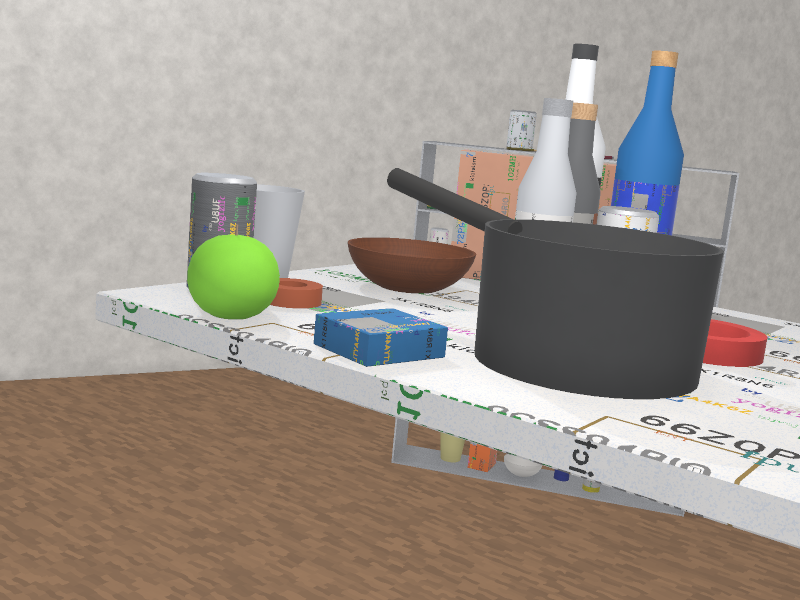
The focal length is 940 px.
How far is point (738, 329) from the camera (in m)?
0.941
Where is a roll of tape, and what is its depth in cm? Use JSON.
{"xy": [298, 294], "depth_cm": 94.6}
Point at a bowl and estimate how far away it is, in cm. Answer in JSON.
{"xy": [410, 267], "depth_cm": 104.4}
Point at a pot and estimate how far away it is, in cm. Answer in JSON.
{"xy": [586, 301], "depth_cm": 72.0}
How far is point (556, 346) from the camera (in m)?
0.734
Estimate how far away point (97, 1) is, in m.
3.117
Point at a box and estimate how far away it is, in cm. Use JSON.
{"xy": [380, 336], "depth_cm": 75.6}
